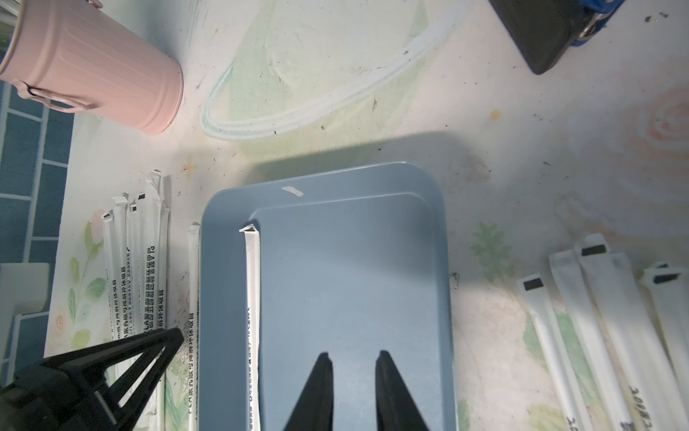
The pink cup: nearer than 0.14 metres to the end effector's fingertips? No
